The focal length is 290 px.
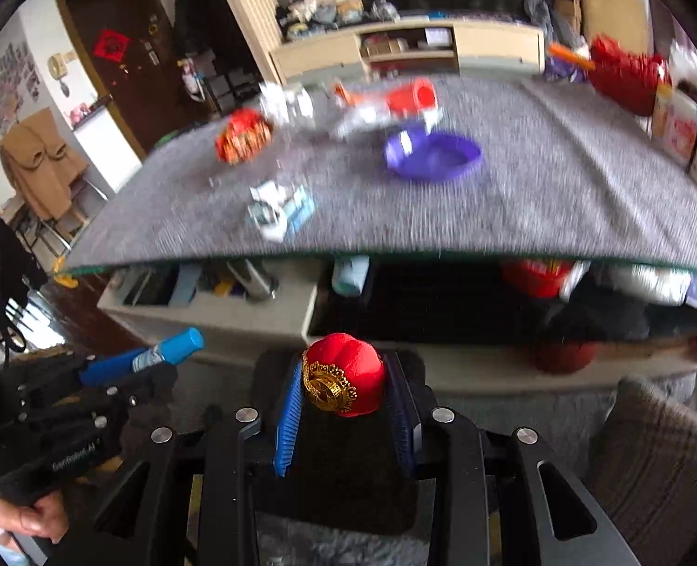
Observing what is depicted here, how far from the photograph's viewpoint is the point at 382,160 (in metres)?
0.229

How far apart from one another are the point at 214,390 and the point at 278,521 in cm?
31.9

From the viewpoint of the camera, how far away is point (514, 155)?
7.81 inches

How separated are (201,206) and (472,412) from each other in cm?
50.1

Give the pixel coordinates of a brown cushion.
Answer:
(653, 451)

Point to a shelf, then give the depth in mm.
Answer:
[212,307], 397 mm

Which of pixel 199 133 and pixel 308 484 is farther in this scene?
pixel 199 133

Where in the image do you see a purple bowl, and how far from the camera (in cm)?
[433, 155], 21.6 cm

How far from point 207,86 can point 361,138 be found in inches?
88.45

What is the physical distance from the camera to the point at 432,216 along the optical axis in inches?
6.80

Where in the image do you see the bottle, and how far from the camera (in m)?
[165,351], 0.149 m

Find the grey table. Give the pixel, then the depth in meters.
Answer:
(528, 209), 0.158 meters

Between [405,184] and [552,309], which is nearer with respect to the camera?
[405,184]

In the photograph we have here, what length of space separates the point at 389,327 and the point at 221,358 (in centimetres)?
39.8

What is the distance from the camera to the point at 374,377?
0.105 metres

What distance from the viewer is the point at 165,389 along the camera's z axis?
14.5 cm

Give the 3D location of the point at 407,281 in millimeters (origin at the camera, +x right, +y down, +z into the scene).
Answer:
(75, -2, 361)

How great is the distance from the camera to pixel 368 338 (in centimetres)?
32.8

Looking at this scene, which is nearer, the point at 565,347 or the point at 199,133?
the point at 565,347

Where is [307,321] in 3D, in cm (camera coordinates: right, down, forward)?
(-5.1, 4.8, 35.4)

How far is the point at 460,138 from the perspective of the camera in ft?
0.684

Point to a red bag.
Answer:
[622, 77]

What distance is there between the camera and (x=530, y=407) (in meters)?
0.397
